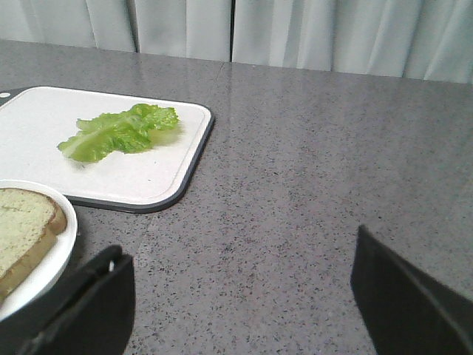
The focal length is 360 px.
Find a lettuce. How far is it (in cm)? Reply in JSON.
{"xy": [123, 131], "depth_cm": 46.7}
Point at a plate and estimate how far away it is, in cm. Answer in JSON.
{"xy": [41, 279], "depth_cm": 30.4}
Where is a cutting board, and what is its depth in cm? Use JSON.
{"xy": [142, 183], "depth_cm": 41.0}
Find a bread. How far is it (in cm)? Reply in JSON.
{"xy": [32, 218], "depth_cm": 33.5}
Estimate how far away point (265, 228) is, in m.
0.37
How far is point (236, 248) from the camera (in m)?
0.35
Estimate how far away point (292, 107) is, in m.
0.59
